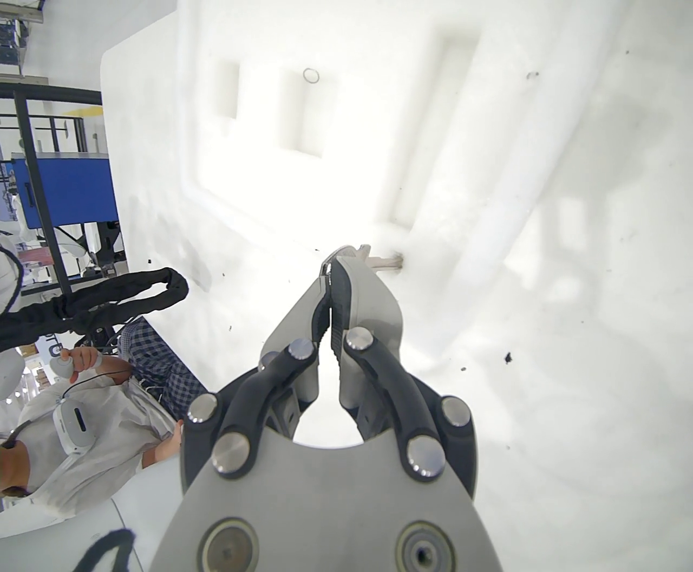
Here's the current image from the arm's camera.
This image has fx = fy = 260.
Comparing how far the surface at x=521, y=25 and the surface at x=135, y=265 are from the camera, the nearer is the surface at x=521, y=25.
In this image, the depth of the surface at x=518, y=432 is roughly 6.4 in.
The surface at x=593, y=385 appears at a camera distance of 5.1 in.
